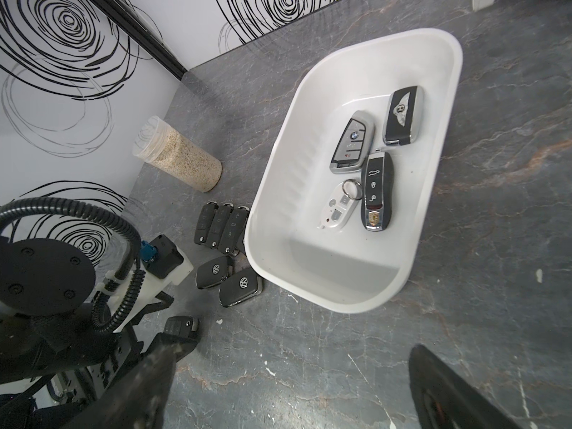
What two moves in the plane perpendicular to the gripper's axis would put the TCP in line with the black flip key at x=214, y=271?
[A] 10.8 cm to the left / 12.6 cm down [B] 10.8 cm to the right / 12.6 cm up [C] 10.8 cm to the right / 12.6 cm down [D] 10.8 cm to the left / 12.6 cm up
A
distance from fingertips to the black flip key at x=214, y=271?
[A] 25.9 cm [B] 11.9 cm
A
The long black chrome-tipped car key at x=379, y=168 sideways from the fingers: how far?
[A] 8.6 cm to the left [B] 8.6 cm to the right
B
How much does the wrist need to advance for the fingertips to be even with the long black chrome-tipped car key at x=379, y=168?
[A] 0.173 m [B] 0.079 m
A
